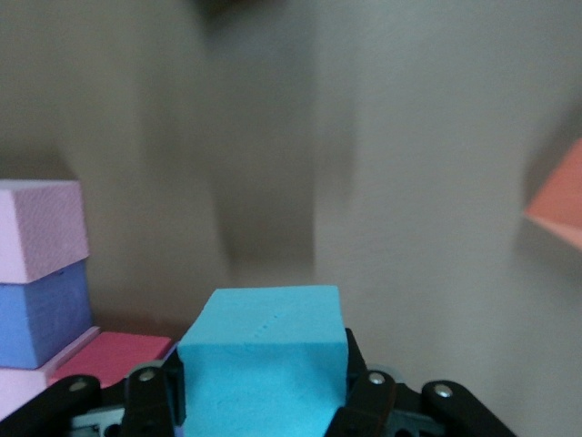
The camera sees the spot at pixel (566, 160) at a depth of 23.2 cm.
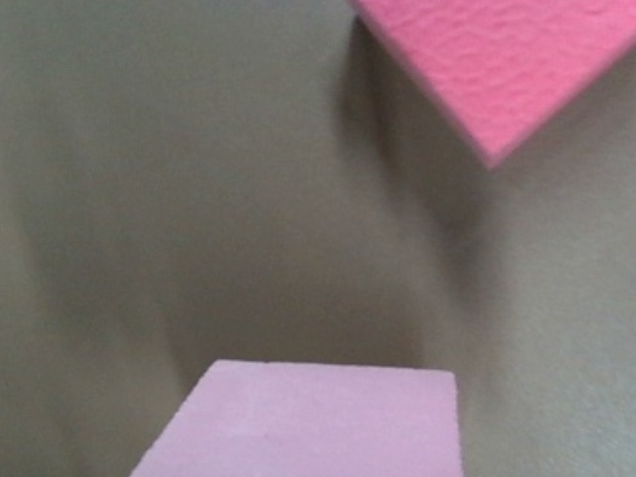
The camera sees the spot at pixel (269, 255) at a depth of 19.7 cm.
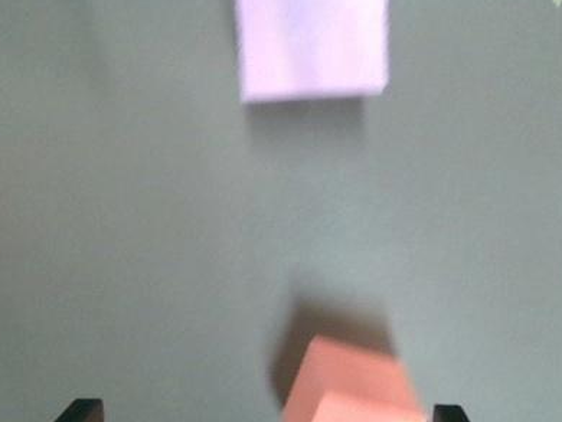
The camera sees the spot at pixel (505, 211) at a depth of 32.4 cm.
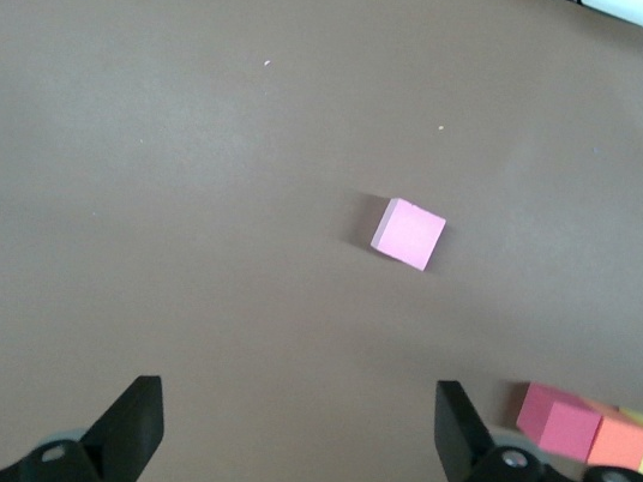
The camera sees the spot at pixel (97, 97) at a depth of 56.1 cm.
